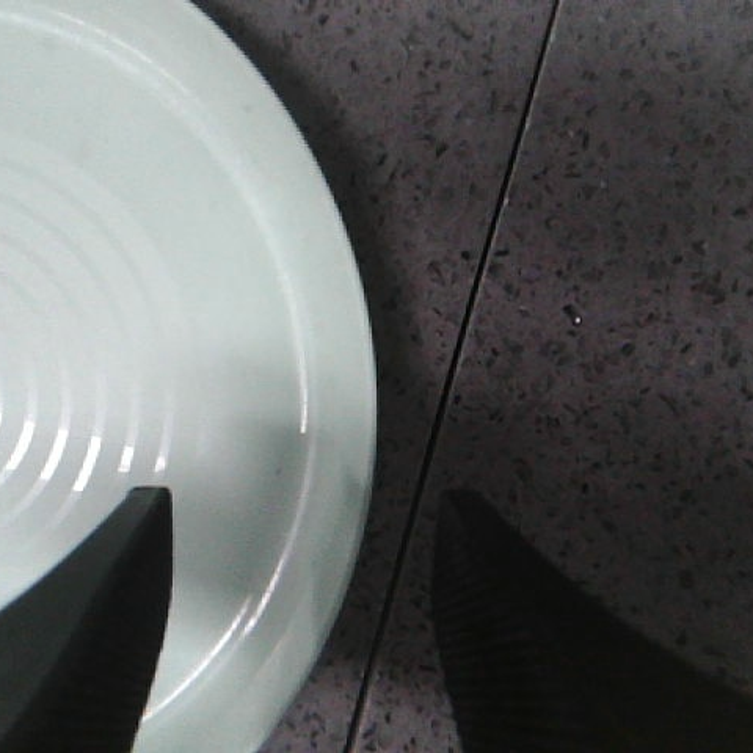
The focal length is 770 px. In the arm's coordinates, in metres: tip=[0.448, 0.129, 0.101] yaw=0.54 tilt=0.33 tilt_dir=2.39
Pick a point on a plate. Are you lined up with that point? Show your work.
Plate: pixel (44, 312)
Where the gripper would land: (315, 509)
Error right in the picture ≈ -0.057 m
Error up in the picture ≈ 0.034 m
Picture right, in the arm's axes = (cos(yaw), sin(yaw)) = (cos(0.54), sin(0.54)) = (0.858, 0.514)
Picture up, in the arm's axes = (-sin(yaw), cos(yaw)) = (-0.514, 0.858)
Move = error right × picture right + error up × picture up = -0.057 × (0.858, 0.514) + 0.034 × (-0.514, 0.858) = (-0.066, 0.000) m
Goal = tip + move = (0.448, 0.129) + (-0.066, 0.000) = (0.382, 0.129) m
Length of the move = √((-0.066)² + 0.000²) = 0.066 m
Lined up (within 0.02 m)? 0.066 ≥ 0.02, so no
